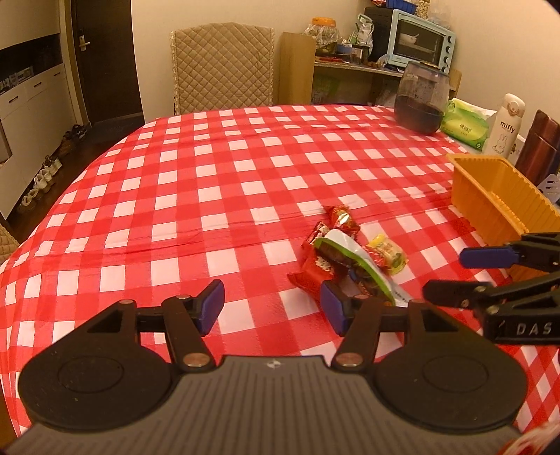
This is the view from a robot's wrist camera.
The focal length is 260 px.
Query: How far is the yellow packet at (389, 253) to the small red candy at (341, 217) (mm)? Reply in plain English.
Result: The estimated distance from the small red candy at (341, 217) to the yellow packet at (389, 253) is 62 mm.
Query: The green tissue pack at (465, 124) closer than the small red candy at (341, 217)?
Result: No.
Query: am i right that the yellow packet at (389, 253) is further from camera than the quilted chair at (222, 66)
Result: No.
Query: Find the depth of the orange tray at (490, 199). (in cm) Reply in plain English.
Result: In camera coordinates, the orange tray at (490, 199) has a depth of 23 cm.
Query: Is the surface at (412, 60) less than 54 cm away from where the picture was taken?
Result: No.
